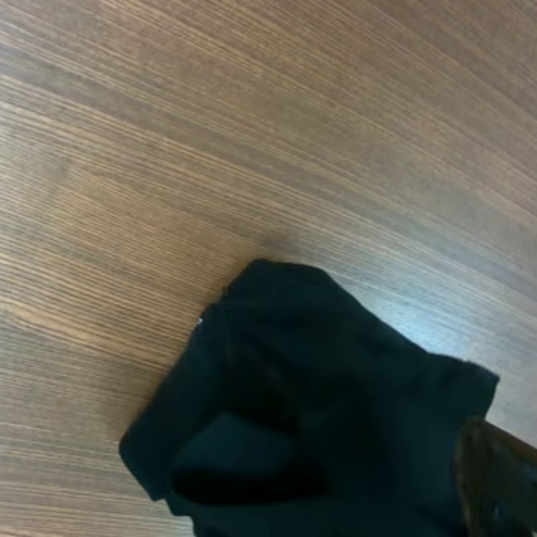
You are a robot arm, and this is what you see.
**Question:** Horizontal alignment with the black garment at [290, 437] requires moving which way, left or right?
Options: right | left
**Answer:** right

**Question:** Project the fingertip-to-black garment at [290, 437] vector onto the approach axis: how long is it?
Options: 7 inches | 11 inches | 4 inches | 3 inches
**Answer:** 7 inches

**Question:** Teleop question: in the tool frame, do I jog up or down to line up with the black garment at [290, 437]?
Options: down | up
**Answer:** down

